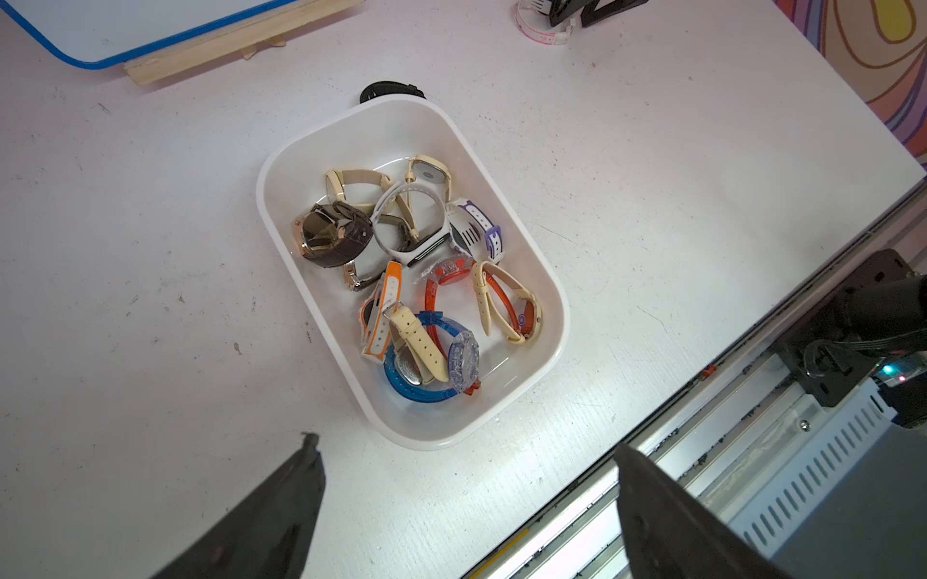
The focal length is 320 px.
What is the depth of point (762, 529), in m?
0.278
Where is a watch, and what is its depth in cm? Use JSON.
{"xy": [523, 330], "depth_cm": 27.9}
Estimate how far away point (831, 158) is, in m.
0.394
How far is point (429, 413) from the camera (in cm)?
25.8
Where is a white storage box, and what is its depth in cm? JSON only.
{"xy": [397, 127], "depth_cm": 29.4}
